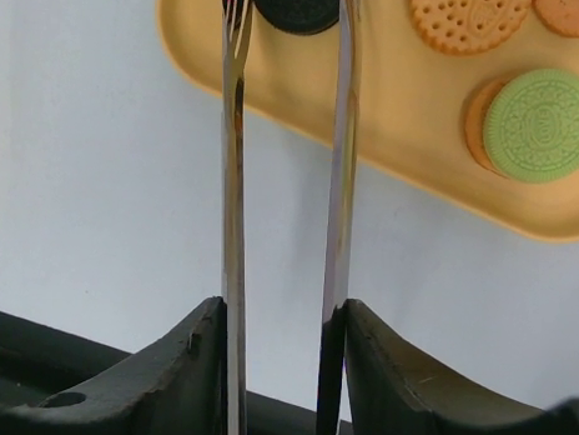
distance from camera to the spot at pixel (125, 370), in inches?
3.5 in.
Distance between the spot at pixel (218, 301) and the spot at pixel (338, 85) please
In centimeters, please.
12.2 cm.
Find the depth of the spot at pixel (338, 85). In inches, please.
8.6 in.
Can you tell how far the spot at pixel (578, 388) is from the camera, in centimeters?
22.8 cm.
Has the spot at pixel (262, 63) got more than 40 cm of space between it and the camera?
Nope.
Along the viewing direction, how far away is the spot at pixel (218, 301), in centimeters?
13.9 cm.
